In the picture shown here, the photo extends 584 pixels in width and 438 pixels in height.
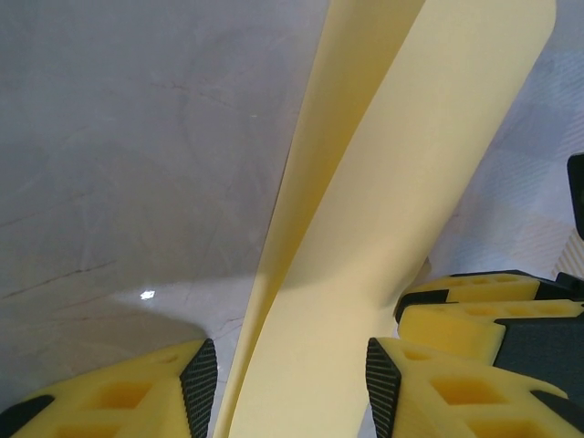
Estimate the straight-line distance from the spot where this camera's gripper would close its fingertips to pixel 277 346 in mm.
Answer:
22

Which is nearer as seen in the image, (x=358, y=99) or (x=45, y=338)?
(x=45, y=338)

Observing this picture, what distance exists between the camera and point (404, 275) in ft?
0.530

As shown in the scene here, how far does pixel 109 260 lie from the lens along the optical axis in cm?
6.6

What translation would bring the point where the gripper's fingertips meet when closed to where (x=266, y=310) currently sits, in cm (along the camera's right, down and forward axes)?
(-0.7, -0.9, 1.1)

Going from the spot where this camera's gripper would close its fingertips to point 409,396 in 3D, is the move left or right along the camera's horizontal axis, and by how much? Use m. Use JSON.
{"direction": "right", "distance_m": 0.021}

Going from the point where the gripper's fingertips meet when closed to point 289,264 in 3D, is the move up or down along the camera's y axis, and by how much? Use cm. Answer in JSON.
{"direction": "up", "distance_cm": 2.3}

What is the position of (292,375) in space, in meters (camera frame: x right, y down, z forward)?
(0.002, 0.055, 0.128)

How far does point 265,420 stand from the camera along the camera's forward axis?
126 millimetres

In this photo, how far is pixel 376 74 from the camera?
96mm

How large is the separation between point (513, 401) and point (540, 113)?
0.684 ft

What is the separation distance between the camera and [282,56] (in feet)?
0.244

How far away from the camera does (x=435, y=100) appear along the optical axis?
0.121 m

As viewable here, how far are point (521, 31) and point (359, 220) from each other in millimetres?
111

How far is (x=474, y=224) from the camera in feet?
0.669

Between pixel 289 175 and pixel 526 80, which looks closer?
pixel 289 175

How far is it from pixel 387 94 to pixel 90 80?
0.078 metres

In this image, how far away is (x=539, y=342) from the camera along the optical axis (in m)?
0.119

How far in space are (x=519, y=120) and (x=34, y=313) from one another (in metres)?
0.222

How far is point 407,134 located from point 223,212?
7.1 centimetres

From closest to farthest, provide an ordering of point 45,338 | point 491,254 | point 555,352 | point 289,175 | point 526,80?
1. point 45,338
2. point 289,175
3. point 555,352
4. point 526,80
5. point 491,254

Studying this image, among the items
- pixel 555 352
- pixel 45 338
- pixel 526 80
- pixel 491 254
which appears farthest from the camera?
pixel 491 254

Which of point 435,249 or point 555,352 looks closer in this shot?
point 555,352

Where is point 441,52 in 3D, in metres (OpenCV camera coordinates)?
(0.049, -0.053, 0.113)

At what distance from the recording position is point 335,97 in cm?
9.0

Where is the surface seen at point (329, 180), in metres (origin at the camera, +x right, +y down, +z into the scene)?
(0.012, -0.011, 0.100)

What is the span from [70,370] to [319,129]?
76 mm
